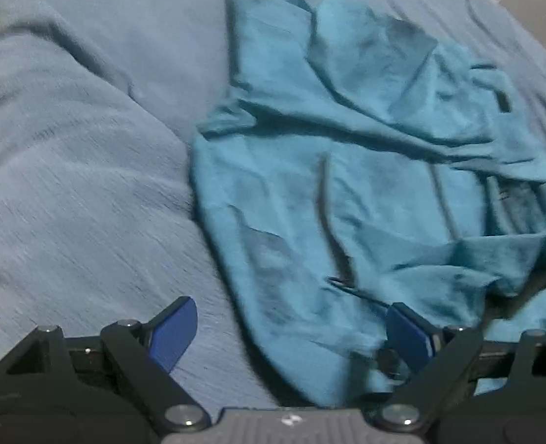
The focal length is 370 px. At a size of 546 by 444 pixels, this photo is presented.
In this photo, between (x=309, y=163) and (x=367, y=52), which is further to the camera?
(x=367, y=52)

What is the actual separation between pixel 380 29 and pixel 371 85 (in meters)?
0.099

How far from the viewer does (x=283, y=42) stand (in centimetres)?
49.4

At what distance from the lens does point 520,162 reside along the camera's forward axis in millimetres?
519

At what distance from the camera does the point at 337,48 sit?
49.7 cm

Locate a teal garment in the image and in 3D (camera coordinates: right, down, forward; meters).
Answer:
(371,166), at (0.120, -0.067, 0.430)

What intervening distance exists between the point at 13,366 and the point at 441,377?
105 mm

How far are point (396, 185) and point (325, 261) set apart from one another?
0.522 ft

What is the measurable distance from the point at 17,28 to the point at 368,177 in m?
0.467

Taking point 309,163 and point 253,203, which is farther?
point 309,163

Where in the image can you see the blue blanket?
[75, 166]

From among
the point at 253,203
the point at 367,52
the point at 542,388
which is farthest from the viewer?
the point at 367,52

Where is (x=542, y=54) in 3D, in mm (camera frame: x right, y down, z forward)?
(851, -529, 825)

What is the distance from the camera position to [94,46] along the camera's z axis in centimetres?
37.1

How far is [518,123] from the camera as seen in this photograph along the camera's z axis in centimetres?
55.2

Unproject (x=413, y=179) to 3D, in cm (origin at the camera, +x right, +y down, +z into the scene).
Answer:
(18.3, -5.5, 44.7)

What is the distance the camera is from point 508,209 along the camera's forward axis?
464 millimetres

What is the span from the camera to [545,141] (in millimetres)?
589

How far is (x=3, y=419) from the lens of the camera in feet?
0.153
